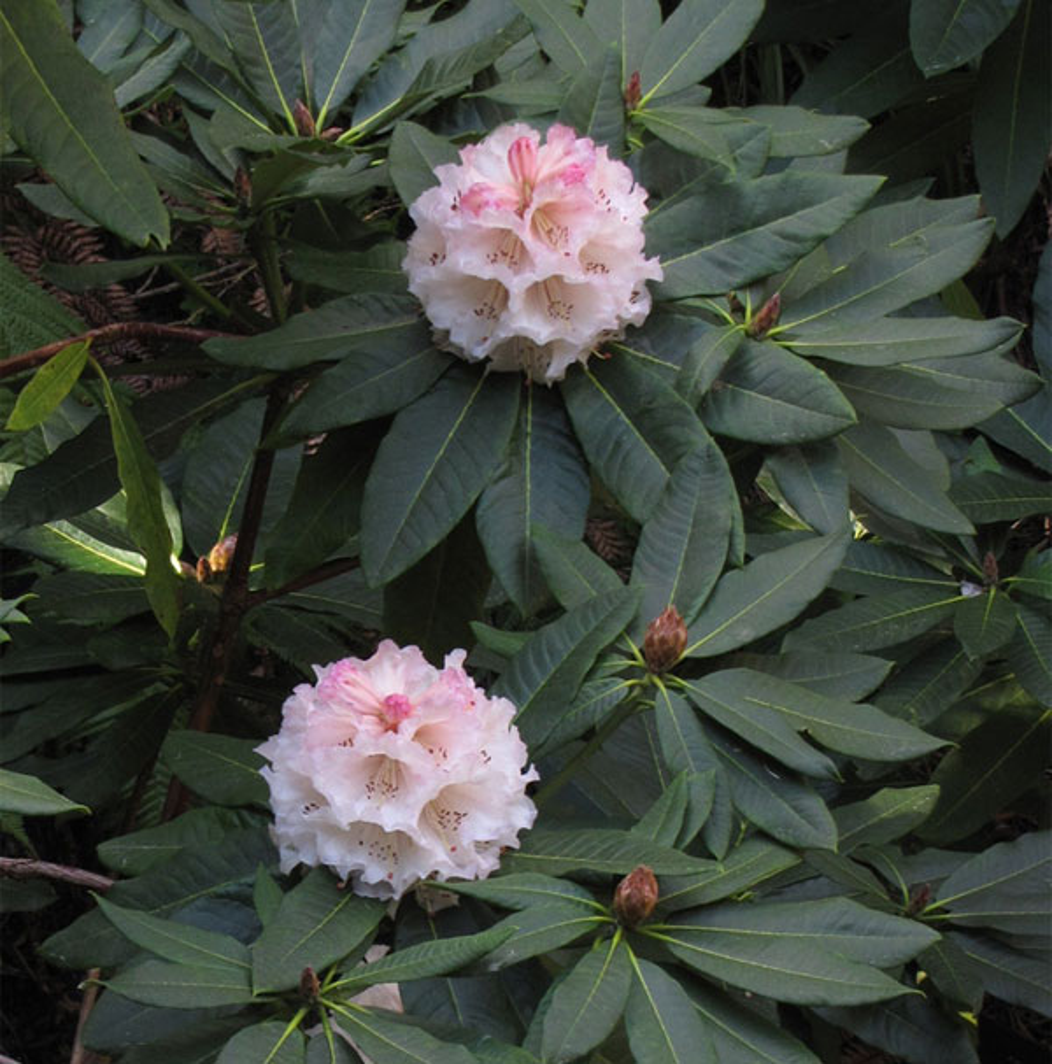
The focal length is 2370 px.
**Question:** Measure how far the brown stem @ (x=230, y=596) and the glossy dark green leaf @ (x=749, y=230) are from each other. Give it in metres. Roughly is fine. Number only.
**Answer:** 0.4

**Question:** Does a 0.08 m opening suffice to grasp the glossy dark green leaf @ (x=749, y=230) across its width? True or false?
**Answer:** True

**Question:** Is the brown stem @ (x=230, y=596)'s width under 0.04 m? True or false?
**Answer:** True

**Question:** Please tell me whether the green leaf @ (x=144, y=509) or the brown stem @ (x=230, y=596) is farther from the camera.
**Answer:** brown stem

